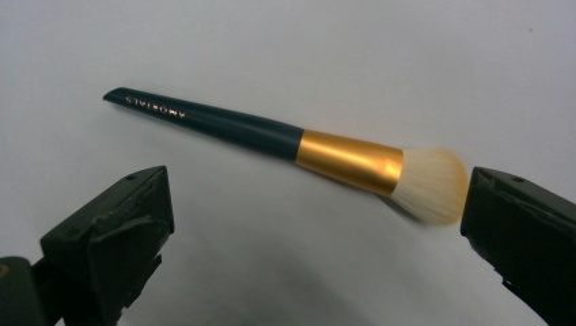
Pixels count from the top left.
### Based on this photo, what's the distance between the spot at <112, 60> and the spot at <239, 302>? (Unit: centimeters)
14.1

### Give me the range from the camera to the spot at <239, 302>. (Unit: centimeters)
14.4

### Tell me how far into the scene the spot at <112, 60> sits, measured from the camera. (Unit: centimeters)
15.5

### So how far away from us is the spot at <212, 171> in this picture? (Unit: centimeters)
14.9

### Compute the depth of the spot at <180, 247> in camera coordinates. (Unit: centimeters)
14.6

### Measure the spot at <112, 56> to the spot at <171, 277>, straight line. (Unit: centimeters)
11.9

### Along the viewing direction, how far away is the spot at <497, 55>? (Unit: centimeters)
15.0

